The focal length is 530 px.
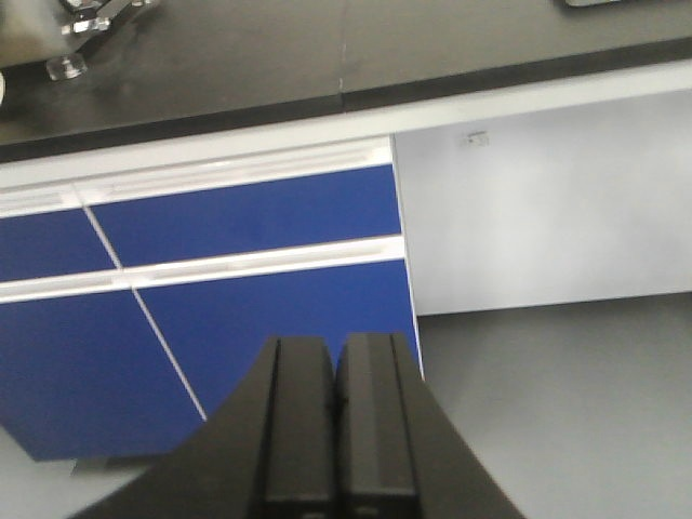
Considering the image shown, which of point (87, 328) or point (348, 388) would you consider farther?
point (87, 328)

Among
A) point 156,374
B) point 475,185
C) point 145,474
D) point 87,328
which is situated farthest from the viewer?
point 475,185

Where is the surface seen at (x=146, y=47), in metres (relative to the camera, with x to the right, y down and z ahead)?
(-0.293, -0.293, 0.822)

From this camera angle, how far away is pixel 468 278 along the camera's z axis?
3.981 ft

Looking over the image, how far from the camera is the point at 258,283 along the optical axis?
2.512 ft

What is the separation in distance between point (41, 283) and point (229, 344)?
28.6 cm

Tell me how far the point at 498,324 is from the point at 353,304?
23.34 inches

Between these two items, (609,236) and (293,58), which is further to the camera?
(609,236)

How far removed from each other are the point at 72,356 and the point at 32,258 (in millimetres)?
204

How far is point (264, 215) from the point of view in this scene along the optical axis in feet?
2.270

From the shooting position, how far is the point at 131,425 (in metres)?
0.976

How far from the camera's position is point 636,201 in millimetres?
1068

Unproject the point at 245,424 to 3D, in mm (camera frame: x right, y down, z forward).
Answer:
(-14, 29, 84)

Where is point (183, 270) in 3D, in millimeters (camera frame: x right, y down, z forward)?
(-217, 48, 751)

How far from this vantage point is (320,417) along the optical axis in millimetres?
90

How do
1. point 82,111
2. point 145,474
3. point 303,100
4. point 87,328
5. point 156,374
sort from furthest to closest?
point 156,374
point 87,328
point 82,111
point 303,100
point 145,474

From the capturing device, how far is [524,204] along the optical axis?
1084mm

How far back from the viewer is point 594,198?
3.503 feet

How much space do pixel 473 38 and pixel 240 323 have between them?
51.5cm

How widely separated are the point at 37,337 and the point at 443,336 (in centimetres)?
83.5

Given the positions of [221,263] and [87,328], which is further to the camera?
[87,328]

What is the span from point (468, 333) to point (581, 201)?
0.388m

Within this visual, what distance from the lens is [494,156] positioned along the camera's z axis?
1.022 meters
